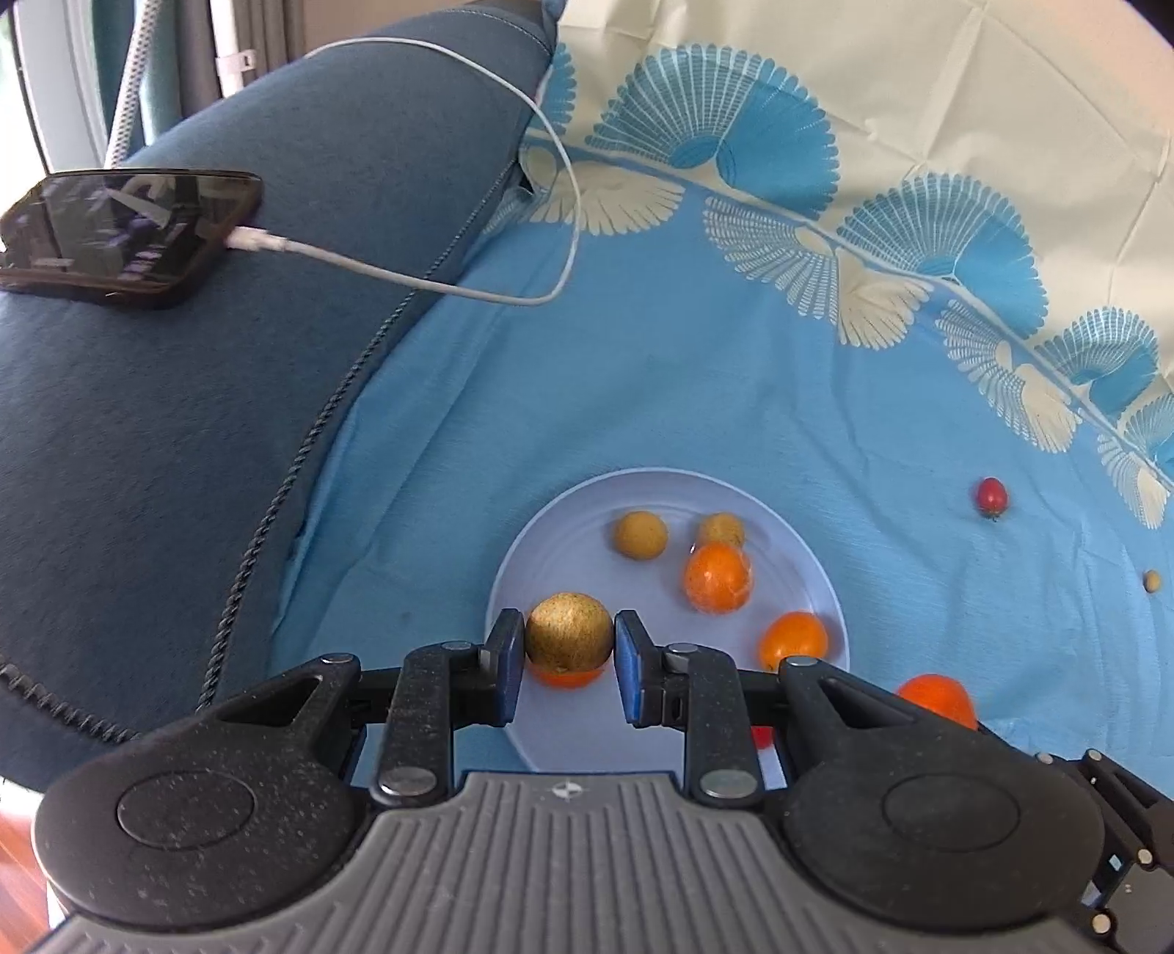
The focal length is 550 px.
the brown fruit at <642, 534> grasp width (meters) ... 0.03
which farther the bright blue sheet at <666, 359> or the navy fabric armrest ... bright blue sheet
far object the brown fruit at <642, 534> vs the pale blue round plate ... brown fruit
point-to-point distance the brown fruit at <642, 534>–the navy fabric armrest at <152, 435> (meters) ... 0.23
